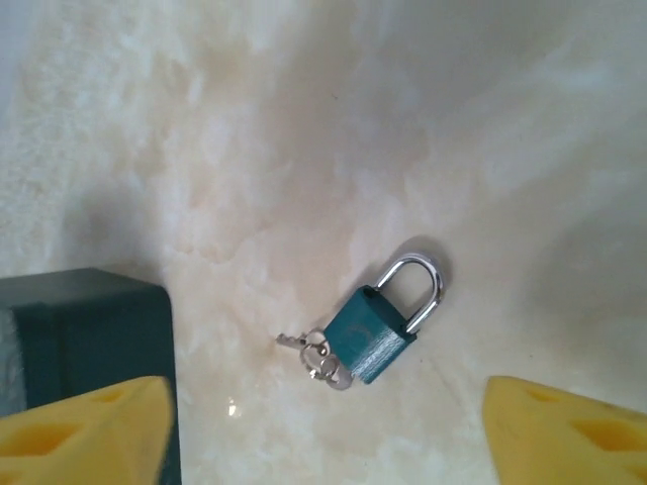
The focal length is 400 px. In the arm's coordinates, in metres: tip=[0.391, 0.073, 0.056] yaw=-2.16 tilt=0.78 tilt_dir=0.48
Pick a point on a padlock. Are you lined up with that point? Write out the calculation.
Padlock: at (376, 334)
Going straight down, the gripper lands at: (416, 346)
Offset right in the picture ≈ -0.010 m
Offset up in the picture ≈ 0.003 m
Picture right, in the arm's axes = (cos(yaw), sin(yaw)) = (cos(-2.16), sin(-2.16)) = (-0.556, -0.831)
Picture up, in the arm's axes = (-sin(yaw), cos(yaw)) = (0.831, -0.556)
Move = offset right × picture right + offset up × picture up = -0.010 × (-0.556, -0.831) + 0.003 × (0.831, -0.556) = (0.008, 0.007) m
Target = tip + move = (0.391, 0.073) + (0.008, 0.007) = (0.399, 0.080) m
Length of the move = √(0.008² + 0.007²) = 0.011 m
Lined up (within 0.02 m)? 0.011 < 0.02, so yes
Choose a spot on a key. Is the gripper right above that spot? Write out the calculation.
Key: at (300, 343)
Going straight down, the gripper lands at: (416, 346)
Offset right in the picture ≈ -0.054 m
Offset up in the picture ≈ -0.012 m
Picture right, in the arm's axes = (cos(yaw), sin(yaw)) = (cos(-2.16), sin(-2.16)) = (-0.556, -0.831)
Picture up, in the arm's axes = (-sin(yaw), cos(yaw)) = (0.831, -0.556)
Move = offset right × picture right + offset up × picture up = -0.054 × (-0.556, -0.831) + (-0.012) × (0.831, -0.556) = (0.020, 0.052) m
Target = tip + move = (0.391, 0.073) + (0.020, 0.052) = (0.411, 0.125) m
Length of the move = √(0.020² + 0.052²) = 0.056 m
Lined up (within 0.02 m)? 0.056 ≥ 0.02, so no
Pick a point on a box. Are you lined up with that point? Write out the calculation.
Box: at (82, 323)
Going straight down, the gripper lands at: (416, 346)
Offset right in the picture ≈ -0.149 m
Offset up in the picture ≈ -0.011 m (measured parallel to the ground, though from here the point appears above the landing spot)
Picture right, in the arm's axes = (cos(yaw), sin(yaw)) = (cos(-2.16), sin(-2.16)) = (-0.556, -0.831)
Picture up, in the arm's axes = (-sin(yaw), cos(yaw)) = (0.831, -0.556)
Move = offset right × picture right + offset up × picture up = -0.149 × (-0.556, -0.831) + (-0.011) × (0.831, -0.556) = (0.074, 0.130) m
Target = tip + move = (0.391, 0.073) + (0.074, 0.130) = (0.465, 0.203) m
Length of the move = √(0.074² + 0.130²) = 0.150 m
Lined up (within 0.02 m)? 0.150 ≥ 0.02, so no
